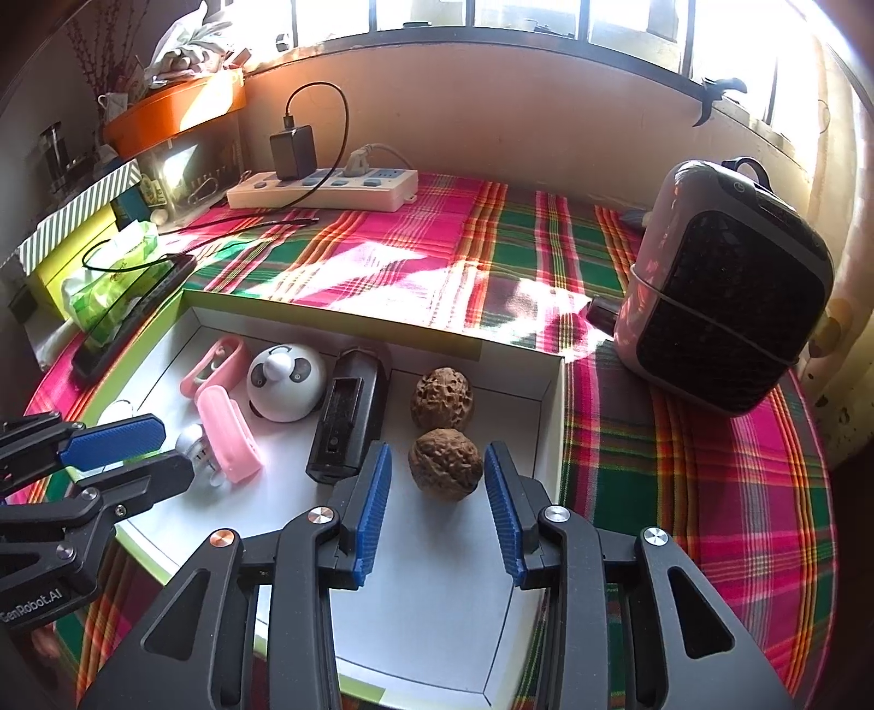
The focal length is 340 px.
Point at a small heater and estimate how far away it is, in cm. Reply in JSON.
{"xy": [684, 333], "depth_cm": 13.6}
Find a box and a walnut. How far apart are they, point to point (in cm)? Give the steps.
Box: pixel (438, 629), depth ~ 9.9 cm
Walnut: pixel (444, 459), depth ~ 12.3 cm
Offset in the image plane ~ 6.5 cm
Depth offset = 12.3 - 9.9 = 2.4 cm
Distance = sqrt(offset in the image plane**2 + depth offset**2) = sqrt(6.5**2 + 2.4**2) = 6.9 cm
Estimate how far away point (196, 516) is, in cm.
12.1
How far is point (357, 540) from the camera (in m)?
0.07
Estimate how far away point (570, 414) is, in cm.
16.5
